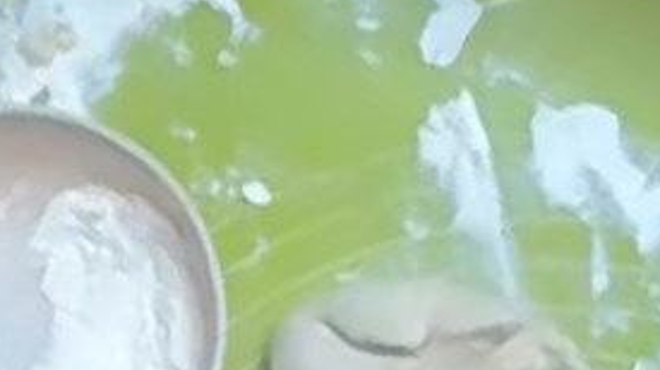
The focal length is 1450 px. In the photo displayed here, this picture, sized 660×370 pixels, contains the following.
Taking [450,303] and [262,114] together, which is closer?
[450,303]

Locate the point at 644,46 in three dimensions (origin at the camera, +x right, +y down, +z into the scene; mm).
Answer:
(93, -41, 432)

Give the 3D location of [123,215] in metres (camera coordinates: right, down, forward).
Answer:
(-0.056, 0.008, 0.392)

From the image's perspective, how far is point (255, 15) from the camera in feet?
1.404

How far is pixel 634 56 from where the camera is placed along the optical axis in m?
0.431

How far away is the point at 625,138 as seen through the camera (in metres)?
0.424

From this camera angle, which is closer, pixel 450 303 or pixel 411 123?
pixel 450 303

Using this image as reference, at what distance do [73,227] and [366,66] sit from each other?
9.8 centimetres

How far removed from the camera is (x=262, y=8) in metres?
0.428

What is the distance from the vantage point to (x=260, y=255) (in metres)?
0.411

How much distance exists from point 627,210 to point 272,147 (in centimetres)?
10.3

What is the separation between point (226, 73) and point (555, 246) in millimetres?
108

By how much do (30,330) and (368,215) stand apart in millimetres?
101

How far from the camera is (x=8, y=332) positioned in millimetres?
396

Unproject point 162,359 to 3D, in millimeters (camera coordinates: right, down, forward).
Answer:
(-45, 47, 387)

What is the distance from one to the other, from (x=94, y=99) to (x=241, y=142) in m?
0.045

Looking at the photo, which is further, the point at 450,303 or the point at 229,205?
the point at 229,205

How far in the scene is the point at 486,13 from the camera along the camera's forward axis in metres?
0.429

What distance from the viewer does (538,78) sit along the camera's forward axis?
1.401 feet

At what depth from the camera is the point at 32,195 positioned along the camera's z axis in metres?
0.402

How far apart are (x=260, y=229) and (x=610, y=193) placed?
0.331ft
